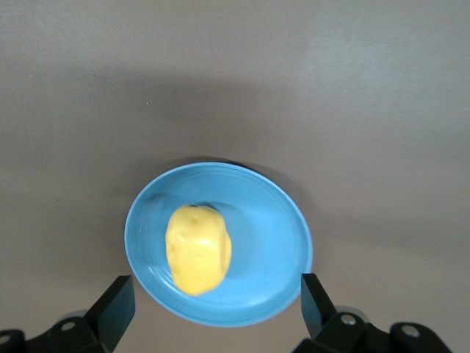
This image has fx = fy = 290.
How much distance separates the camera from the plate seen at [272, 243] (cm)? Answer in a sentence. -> Along the camera's viewing axis, the plate seen at [272, 243] is 30.9 centimetres out.
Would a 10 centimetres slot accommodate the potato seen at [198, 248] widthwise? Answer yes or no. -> yes
